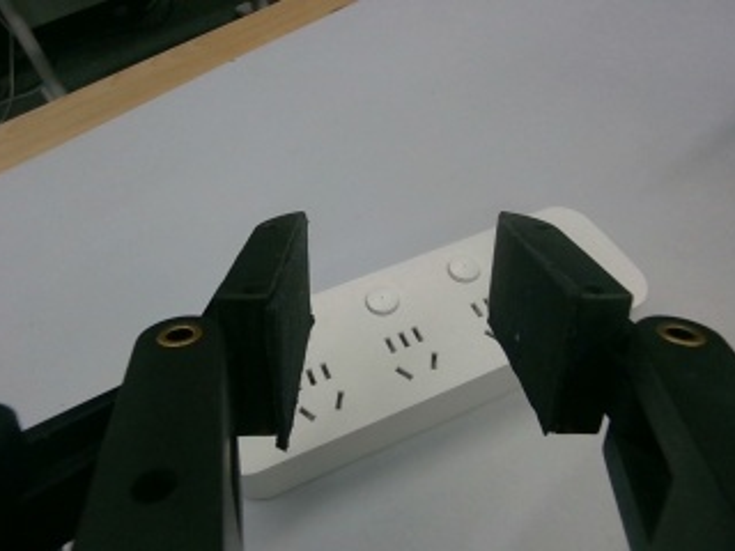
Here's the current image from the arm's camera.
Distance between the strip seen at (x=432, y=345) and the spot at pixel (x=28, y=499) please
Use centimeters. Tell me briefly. Going straight from the strip seen at (x=432, y=345) to the spot at pixel (x=28, y=499) covers 17.0 cm.
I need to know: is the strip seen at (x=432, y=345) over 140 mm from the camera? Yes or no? yes
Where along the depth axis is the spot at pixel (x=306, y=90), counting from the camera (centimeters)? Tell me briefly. The spot at pixel (x=306, y=90) appears at a camera distance of 39.8 cm.
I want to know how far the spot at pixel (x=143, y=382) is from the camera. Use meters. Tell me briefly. Measured from the camera, the spot at pixel (x=143, y=382) is 0.062 m away.
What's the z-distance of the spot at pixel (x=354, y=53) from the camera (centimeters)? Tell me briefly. Seen from the camera, the spot at pixel (x=354, y=53) lies at a depth of 43.0 cm.
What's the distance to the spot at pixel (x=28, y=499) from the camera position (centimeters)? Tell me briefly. The distance between the lens and the spot at pixel (x=28, y=499) is 6.0 cm.
